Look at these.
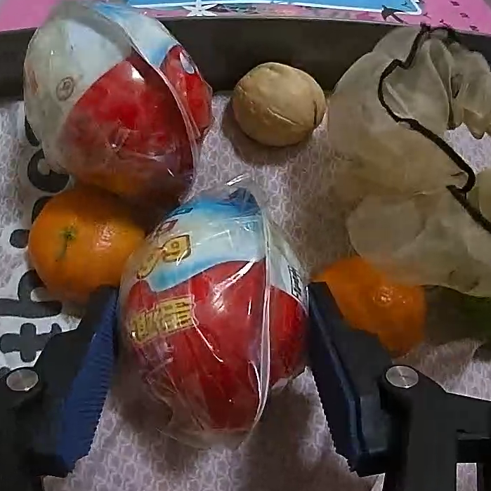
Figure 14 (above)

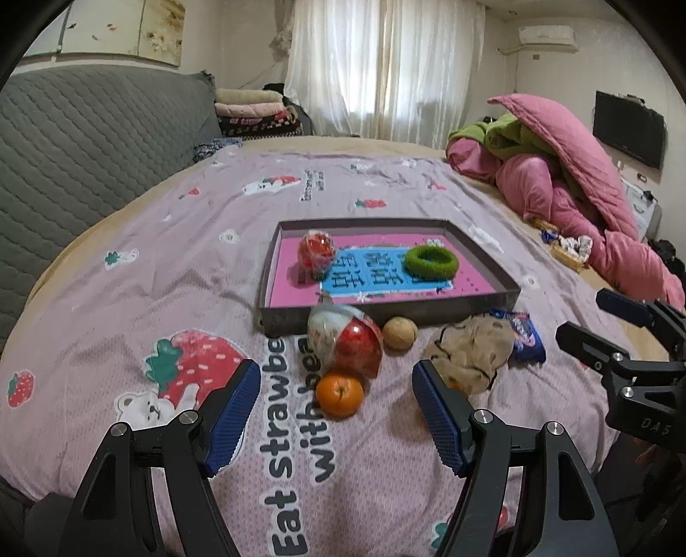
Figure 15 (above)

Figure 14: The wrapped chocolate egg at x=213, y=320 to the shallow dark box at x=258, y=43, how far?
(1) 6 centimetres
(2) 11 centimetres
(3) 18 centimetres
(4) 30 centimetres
2

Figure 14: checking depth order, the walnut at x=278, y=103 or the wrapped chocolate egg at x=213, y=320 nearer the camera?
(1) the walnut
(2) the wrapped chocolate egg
2

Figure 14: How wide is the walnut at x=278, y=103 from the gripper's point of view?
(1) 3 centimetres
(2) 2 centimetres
1

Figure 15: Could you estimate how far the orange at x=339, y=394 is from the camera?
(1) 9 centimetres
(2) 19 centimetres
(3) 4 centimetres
2

